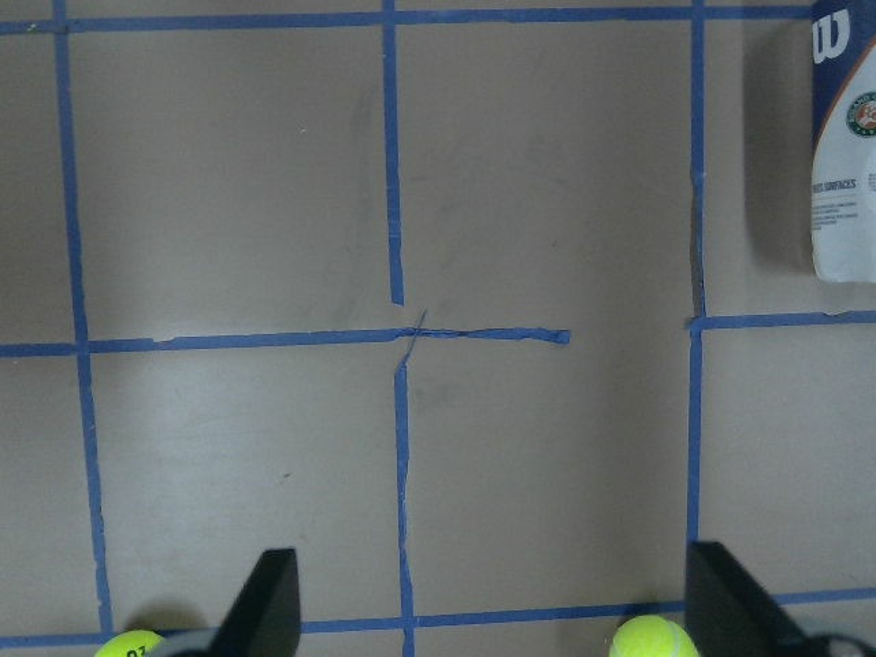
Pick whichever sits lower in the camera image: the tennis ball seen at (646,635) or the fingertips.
the tennis ball seen at (646,635)
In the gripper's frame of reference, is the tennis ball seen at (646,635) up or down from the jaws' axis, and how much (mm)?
215 millimeters down
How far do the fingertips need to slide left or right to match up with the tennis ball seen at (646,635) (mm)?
146 millimeters right
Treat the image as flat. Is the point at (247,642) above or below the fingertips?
below
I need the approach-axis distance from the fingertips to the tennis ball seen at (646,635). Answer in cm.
31.7 centimeters
